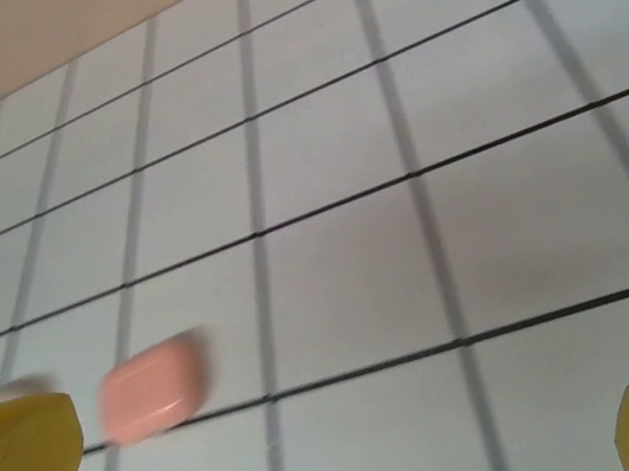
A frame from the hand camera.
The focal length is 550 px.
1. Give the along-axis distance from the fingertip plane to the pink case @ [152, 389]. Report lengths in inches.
5.8
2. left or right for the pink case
left
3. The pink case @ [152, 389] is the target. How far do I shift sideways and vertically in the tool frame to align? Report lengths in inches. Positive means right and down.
-3.8, 5.4
